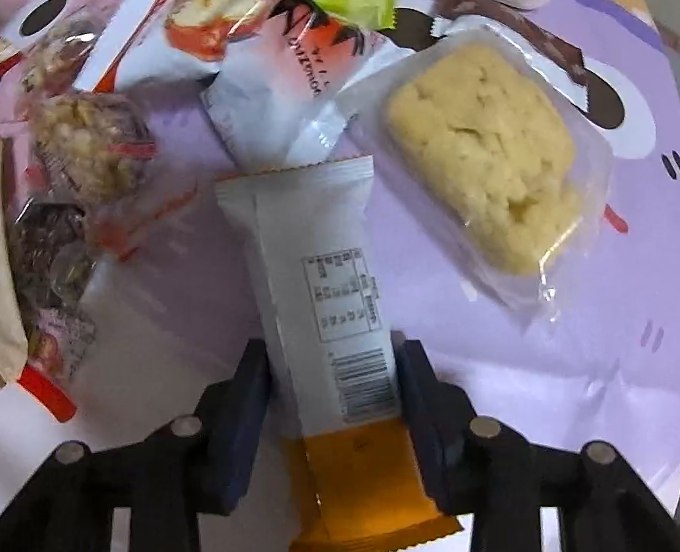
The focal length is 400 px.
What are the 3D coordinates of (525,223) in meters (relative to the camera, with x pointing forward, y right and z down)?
(0.111, 0.056, -0.015)

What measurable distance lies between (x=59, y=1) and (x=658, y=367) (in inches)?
15.79

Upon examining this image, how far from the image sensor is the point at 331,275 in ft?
0.368

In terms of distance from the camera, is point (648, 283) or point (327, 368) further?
point (648, 283)

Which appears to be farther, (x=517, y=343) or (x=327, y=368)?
(x=517, y=343)

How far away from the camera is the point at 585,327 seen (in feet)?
0.433

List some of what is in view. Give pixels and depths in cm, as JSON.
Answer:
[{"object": "white-and-orange bar", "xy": [333, 313], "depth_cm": 11.0}]

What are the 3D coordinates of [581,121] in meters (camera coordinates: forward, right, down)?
(0.150, 0.111, -0.068)

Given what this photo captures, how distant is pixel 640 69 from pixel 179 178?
0.863 ft

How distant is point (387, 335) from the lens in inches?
4.35

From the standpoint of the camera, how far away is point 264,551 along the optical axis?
0.112m

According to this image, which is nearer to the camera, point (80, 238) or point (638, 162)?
point (80, 238)

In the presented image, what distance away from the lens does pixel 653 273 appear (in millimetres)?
138

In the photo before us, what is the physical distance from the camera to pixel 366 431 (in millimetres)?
103

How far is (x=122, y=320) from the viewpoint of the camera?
13.0 cm

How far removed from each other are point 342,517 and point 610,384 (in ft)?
0.364

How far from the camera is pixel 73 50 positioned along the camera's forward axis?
0.403 ft

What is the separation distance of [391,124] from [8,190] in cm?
17.9
